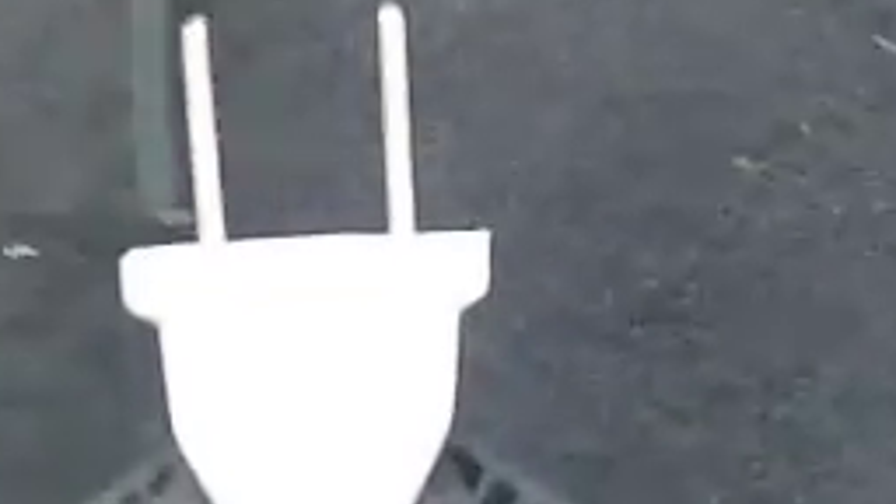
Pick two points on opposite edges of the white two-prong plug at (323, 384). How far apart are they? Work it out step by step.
Real size ~ 2.3 cm
Opposite edges: (176, 436), (460, 337)
Size in pixels = sqrt((460 - 176)**2 + (436 - 337)**2) = 301 px
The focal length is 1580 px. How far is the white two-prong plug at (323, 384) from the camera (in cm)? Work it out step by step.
Distance from the camera = focal length * real size / size in pixels = 1580 * 2.3 / 301 = 12.1 cm
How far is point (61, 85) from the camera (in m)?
0.191
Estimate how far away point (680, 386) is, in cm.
18.5
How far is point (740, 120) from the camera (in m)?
0.190
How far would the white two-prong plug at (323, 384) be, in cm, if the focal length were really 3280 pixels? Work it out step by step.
Distance from the camera = focal length * real size / size in pixels = 3280 * 2.3 / 301 = 25.1 cm
